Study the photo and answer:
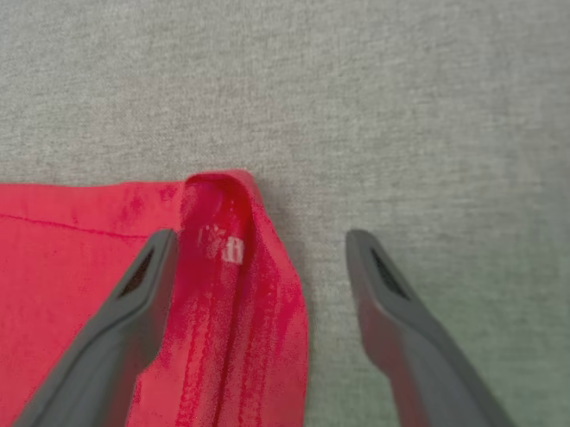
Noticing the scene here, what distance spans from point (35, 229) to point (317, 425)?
11.9 centimetres

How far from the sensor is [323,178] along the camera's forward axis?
5.11 inches

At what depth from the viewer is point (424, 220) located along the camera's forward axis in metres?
0.12

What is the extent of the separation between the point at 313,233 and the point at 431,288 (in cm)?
3.5

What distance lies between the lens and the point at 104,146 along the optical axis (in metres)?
0.15

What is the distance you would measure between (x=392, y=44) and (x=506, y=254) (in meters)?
0.07

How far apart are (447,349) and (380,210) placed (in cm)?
5.5

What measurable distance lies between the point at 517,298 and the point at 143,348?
0.09m

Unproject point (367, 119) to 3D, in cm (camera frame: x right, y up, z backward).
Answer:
(2.5, 2.9, -13.2)

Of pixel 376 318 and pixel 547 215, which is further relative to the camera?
pixel 547 215

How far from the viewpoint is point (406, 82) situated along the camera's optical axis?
0.13 meters

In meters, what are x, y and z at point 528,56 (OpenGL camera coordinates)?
(0.071, 0.046, -0.126)

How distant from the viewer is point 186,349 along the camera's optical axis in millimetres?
118

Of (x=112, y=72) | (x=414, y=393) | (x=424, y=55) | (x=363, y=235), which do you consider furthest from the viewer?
(x=112, y=72)

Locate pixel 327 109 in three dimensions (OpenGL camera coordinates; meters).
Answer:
(0.013, 0.033, -0.136)

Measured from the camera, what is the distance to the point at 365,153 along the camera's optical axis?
12.9 cm

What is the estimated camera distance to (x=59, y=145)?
0.16m

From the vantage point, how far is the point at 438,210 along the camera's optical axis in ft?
0.39

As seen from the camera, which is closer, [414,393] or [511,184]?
[414,393]

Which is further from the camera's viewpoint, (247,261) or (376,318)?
(247,261)

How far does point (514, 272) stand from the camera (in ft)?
0.37

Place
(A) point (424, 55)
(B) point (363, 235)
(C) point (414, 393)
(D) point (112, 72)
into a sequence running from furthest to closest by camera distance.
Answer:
(D) point (112, 72) → (A) point (424, 55) → (B) point (363, 235) → (C) point (414, 393)

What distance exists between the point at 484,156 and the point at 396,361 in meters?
0.07
